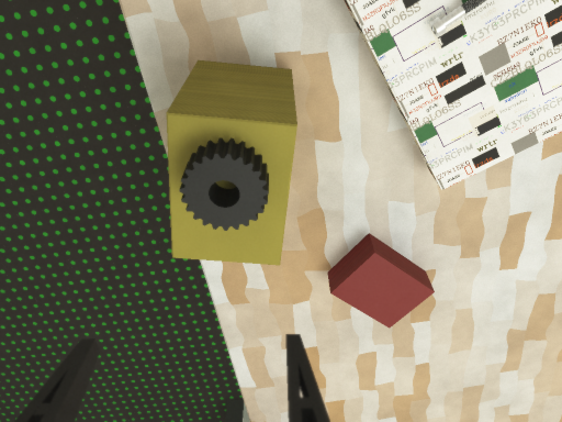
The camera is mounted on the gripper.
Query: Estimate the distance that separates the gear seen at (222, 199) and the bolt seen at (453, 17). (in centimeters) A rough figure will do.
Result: Around 16 cm.
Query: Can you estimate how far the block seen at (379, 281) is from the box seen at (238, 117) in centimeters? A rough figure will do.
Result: I'd say 20 cm.
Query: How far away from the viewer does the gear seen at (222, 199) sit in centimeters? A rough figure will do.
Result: Roughly 22 cm from the viewpoint.
